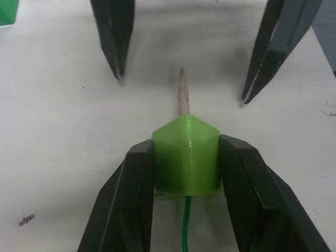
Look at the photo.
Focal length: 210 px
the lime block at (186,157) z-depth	8 cm.
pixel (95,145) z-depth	10 cm.
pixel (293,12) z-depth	8 cm.
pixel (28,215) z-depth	9 cm.
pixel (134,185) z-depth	6 cm.
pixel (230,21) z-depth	13 cm.
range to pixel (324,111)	10 cm.
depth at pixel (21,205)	9 cm.
